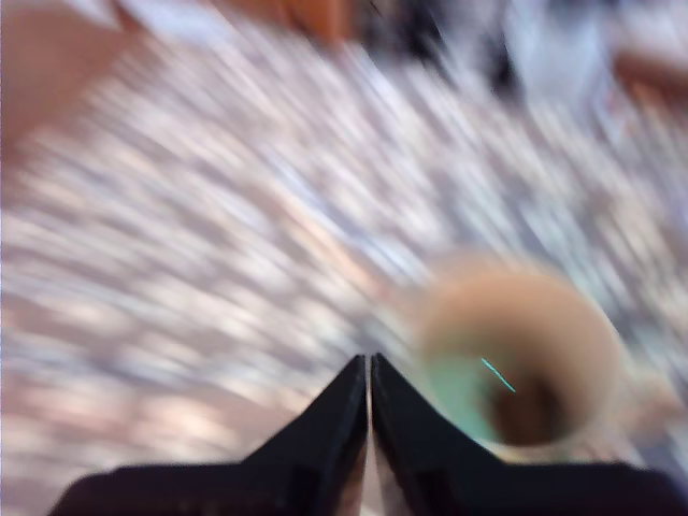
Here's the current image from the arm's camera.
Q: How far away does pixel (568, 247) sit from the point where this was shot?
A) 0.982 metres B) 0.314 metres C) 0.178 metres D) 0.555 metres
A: B)
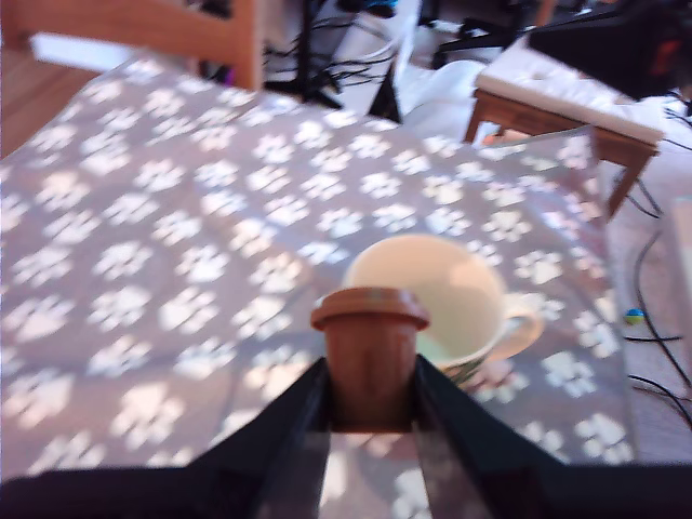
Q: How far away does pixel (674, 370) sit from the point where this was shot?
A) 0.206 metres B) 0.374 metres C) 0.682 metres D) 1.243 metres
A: D)
